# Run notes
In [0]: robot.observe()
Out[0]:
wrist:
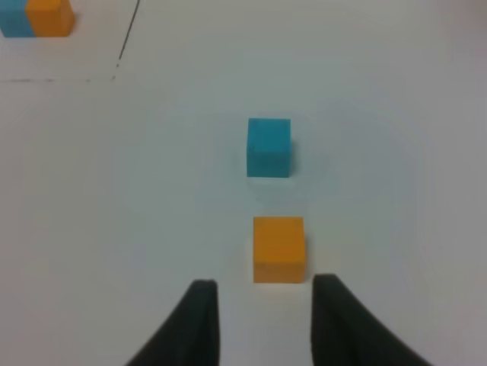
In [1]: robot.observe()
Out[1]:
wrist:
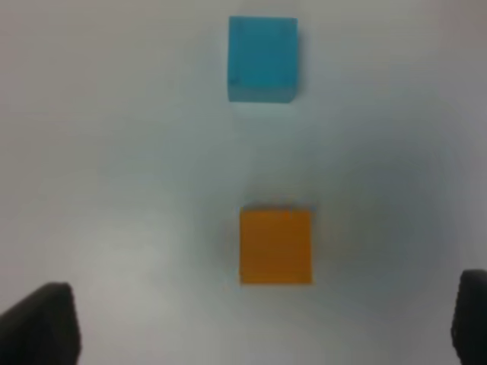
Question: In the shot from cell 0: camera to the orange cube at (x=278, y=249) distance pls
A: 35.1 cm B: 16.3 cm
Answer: A

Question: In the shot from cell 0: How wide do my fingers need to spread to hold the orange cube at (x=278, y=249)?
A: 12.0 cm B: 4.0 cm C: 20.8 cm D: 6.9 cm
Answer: B

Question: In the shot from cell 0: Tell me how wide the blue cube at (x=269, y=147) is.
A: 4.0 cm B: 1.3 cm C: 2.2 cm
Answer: A

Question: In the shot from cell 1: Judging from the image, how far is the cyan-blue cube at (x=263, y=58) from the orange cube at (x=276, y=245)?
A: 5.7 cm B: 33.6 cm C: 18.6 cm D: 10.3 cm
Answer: D

